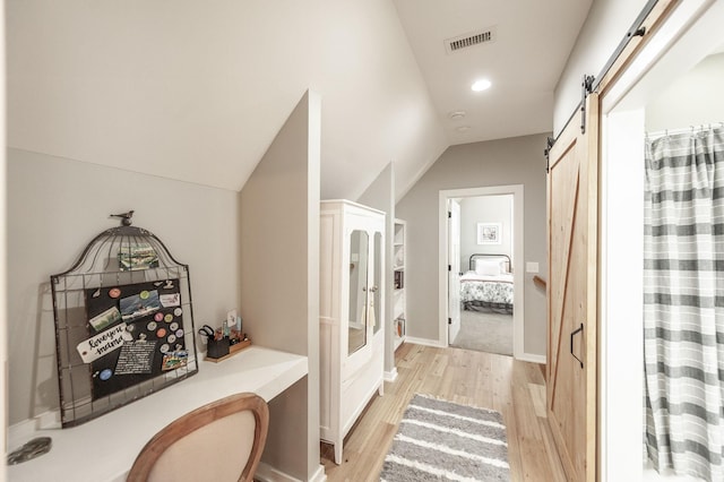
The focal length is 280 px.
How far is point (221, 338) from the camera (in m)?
1.568
